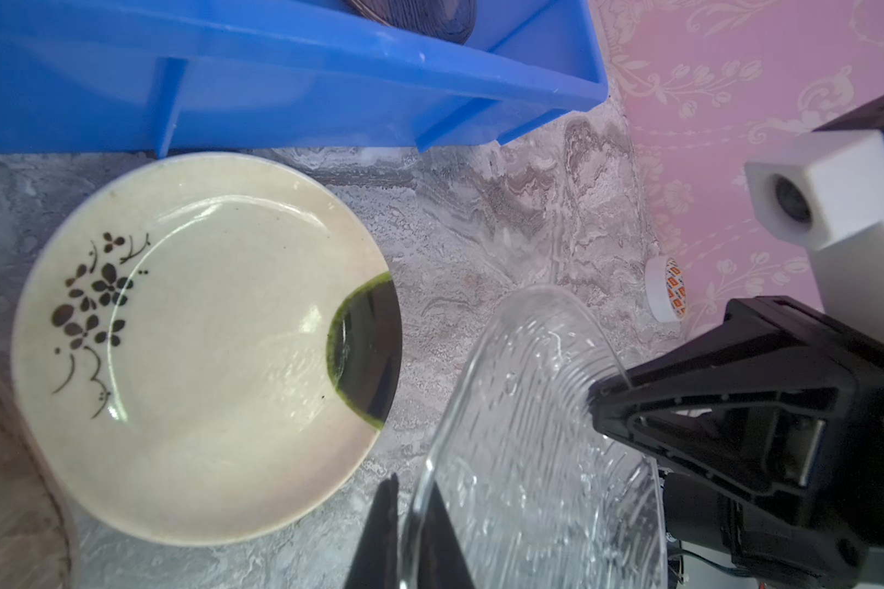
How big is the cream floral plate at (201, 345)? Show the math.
Actual span ≈ 14.5 cm
Opposite edges: (110, 183), (306, 514)
Span in pixels = √((306 - 110)² + (514 - 183)²) = 385 px
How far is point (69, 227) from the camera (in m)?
0.12
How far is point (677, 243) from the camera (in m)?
0.61
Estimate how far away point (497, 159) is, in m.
0.33
